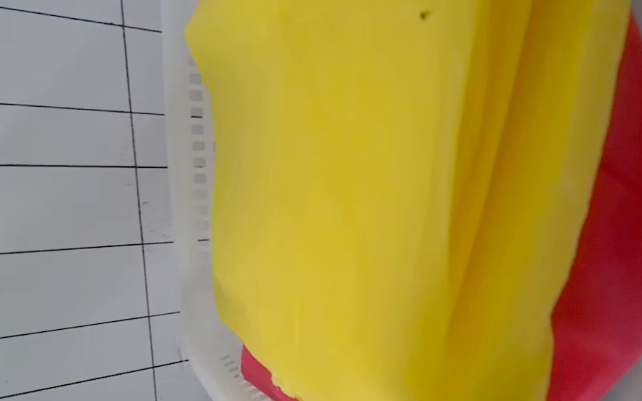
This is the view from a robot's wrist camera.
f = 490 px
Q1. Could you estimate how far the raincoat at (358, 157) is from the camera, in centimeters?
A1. From the lens, the raincoat at (358, 157) is about 13.2 centimeters away.

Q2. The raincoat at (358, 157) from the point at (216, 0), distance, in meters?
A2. distance from the raincoat at (358, 157) to the point at (216, 0) is roughly 0.117 meters

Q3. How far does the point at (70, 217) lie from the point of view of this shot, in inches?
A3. The camera is separated from the point at (70, 217) by 22.0 inches.

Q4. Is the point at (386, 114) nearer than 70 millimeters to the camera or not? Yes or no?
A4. No.

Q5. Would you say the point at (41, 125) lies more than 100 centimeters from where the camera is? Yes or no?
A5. No.

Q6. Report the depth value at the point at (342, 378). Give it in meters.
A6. The camera sees the point at (342, 378) at a depth of 0.137 meters.

